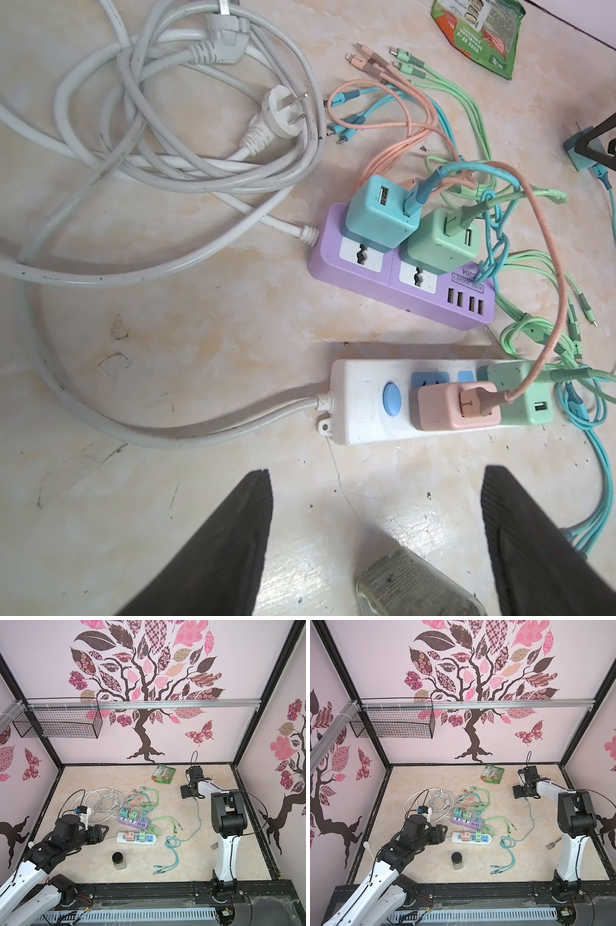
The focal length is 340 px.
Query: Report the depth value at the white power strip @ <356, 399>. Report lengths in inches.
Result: 8.8 inches
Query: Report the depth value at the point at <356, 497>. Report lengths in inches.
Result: 9.5 inches
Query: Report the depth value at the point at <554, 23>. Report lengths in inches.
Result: 18.2 inches
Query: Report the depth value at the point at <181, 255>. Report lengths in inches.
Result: 9.7 inches
